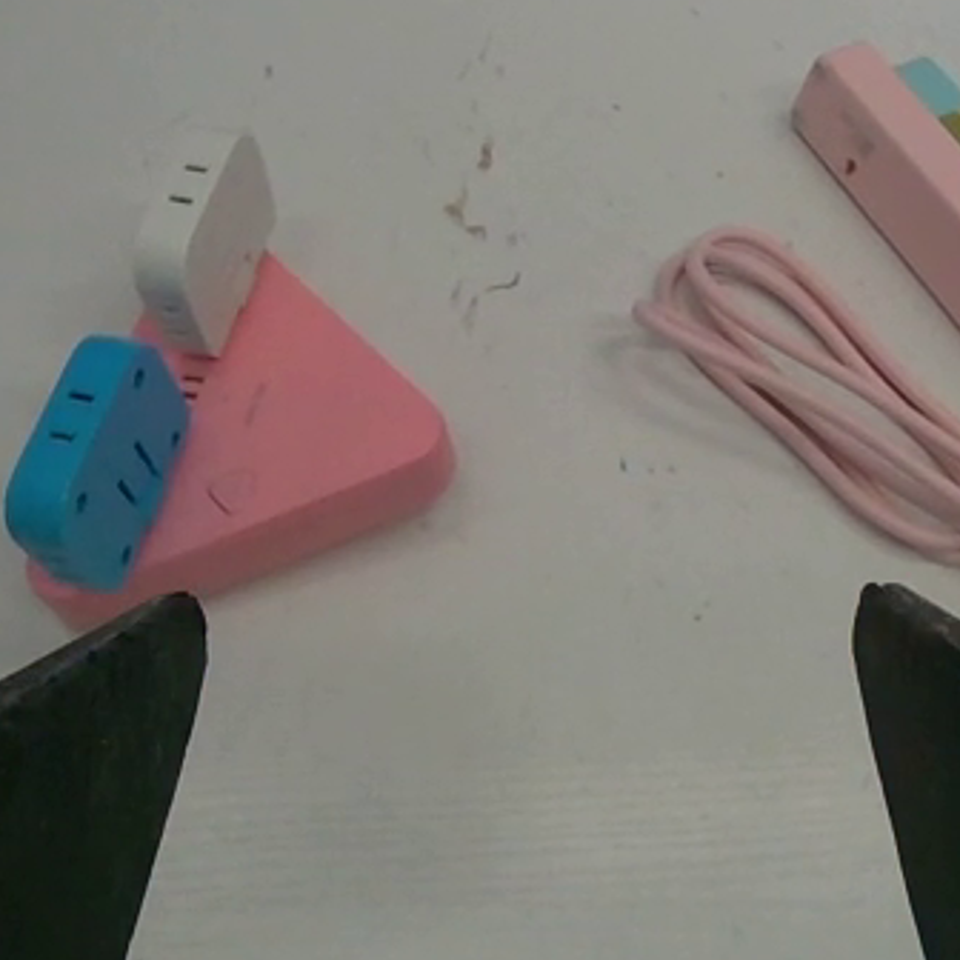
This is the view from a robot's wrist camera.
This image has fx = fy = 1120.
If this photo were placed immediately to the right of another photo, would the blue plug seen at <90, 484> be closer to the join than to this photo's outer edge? yes
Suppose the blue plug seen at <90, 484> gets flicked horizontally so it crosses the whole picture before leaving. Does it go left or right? right
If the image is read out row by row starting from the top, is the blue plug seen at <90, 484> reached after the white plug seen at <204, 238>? yes
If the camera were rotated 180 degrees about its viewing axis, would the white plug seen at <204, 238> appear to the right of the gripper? yes
